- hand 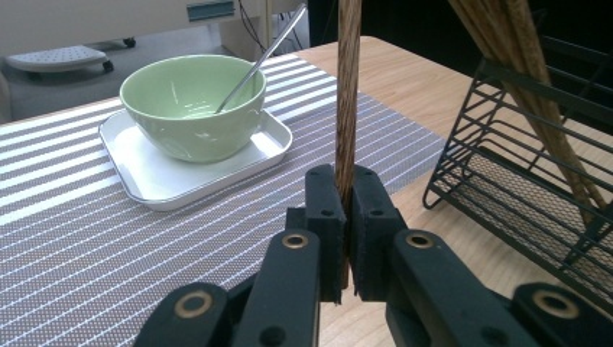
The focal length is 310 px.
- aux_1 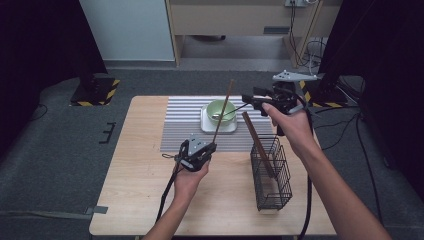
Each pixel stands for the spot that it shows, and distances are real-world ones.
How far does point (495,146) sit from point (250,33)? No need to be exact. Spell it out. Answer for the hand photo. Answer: fifty-eight inches
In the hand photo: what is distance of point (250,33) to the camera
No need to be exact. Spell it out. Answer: sixty-two inches
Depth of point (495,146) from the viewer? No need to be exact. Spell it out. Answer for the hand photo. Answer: thirteen inches
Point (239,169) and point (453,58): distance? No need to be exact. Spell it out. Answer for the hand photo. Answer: forty-four inches
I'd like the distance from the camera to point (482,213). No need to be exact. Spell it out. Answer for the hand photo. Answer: ten inches
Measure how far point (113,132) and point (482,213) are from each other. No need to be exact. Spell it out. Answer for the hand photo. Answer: fourteen inches
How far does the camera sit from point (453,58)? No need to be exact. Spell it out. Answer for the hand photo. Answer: forty-five inches
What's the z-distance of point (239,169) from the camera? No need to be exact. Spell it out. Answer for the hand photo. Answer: eleven inches
